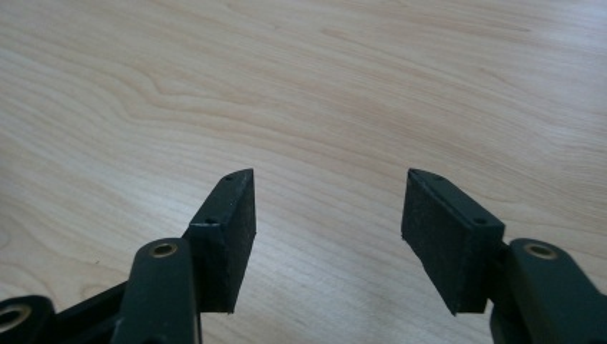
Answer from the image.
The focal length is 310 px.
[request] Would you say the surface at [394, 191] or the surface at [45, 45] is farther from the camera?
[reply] the surface at [45, 45]
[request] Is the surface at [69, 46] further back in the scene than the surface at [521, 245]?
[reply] yes
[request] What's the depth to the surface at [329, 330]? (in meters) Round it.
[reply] around 0.13 meters
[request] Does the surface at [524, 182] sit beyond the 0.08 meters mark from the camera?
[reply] yes
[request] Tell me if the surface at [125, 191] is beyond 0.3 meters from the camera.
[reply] no
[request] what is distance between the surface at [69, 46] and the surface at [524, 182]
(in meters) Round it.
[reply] around 0.33 meters
